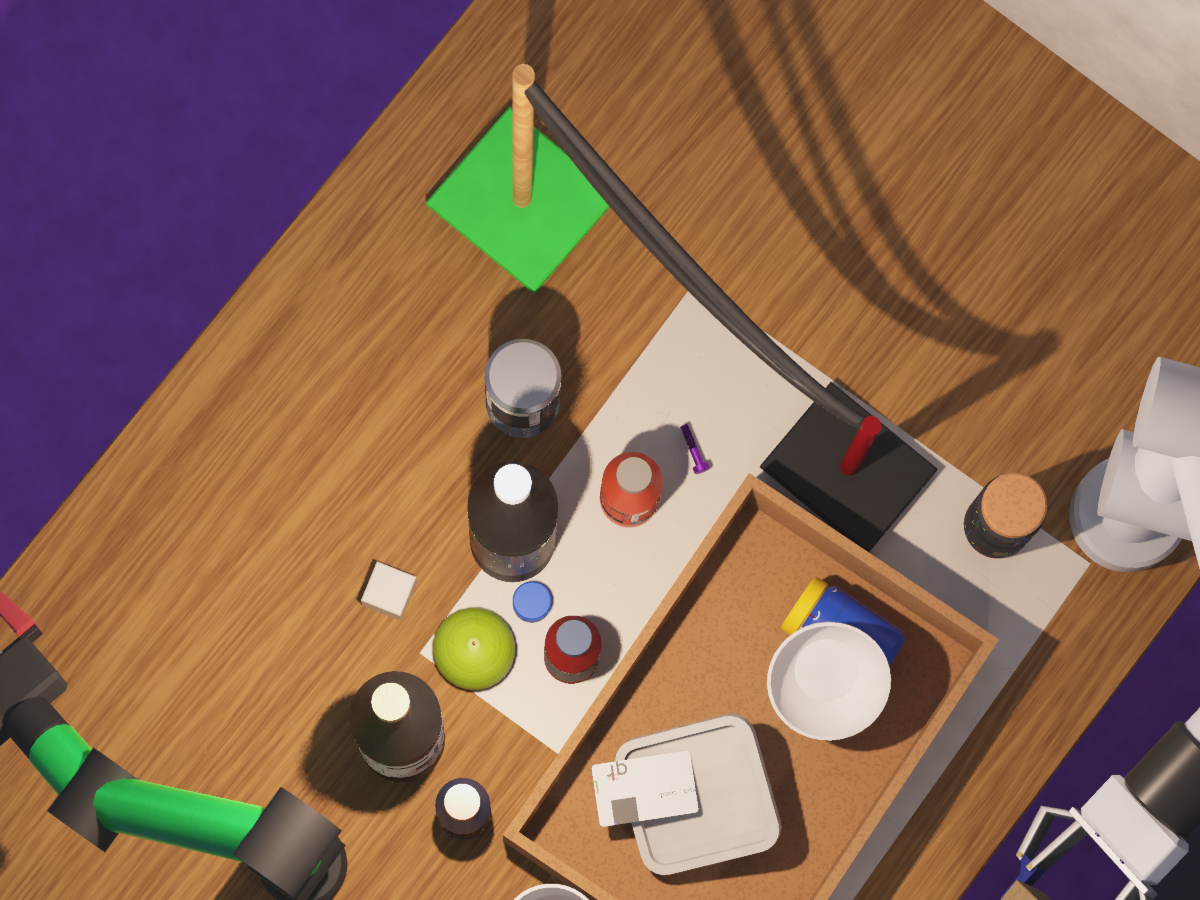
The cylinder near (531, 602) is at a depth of 3.1 meters.
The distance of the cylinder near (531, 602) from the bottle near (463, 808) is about 0.2 meters.
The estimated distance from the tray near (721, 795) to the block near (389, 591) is 0.3 meters.
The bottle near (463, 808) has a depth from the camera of 3.0 meters.
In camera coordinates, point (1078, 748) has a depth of 4.1 meters.
